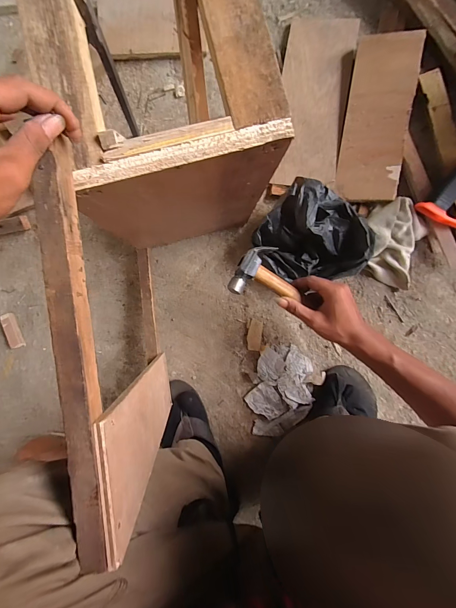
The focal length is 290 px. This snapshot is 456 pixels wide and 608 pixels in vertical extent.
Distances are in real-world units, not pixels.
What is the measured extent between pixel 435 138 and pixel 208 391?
632mm

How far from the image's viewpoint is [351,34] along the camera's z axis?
0.536m

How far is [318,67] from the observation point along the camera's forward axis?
542 millimetres

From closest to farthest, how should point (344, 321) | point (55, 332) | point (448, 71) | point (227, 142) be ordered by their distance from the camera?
point (55, 332) → point (227, 142) → point (344, 321) → point (448, 71)

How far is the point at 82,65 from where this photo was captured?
0.237 metres

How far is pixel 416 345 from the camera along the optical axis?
1.869 feet

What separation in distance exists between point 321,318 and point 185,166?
29.1 centimetres

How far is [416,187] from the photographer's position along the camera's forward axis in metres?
0.530

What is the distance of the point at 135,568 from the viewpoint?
26.8 cm

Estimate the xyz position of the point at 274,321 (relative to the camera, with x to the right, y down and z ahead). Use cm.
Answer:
(8.7, 3.1, 57.4)

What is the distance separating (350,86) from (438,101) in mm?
150

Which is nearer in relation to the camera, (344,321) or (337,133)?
(344,321)

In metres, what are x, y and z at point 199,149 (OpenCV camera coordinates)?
(-0.026, -0.139, 0.245)

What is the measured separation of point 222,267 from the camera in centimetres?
57.8

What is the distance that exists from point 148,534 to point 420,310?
55.1 centimetres

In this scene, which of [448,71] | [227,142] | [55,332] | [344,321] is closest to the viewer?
[55,332]

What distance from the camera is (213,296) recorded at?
0.585m

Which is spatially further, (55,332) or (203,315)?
(203,315)

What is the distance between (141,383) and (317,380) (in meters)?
0.345

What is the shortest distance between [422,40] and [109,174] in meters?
0.617

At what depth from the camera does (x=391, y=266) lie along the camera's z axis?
0.544 meters

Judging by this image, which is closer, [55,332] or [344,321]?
[55,332]

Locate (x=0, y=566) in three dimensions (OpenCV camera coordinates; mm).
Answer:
(-147, 167, 188)
